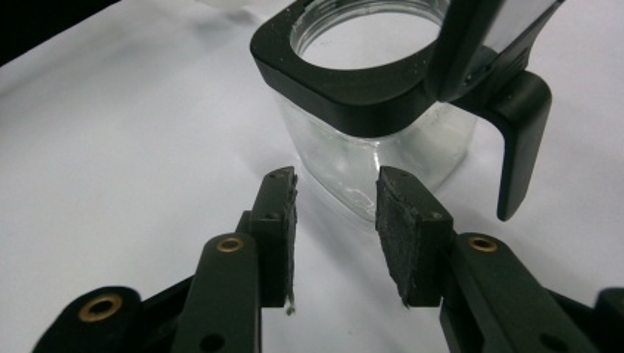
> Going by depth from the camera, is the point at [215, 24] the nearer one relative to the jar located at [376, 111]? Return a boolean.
false
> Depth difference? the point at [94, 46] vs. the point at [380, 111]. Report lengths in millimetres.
263 mm.
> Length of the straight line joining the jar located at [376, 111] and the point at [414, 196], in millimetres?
approx 26 mm
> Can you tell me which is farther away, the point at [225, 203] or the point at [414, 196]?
The point at [225, 203], it's more distant.
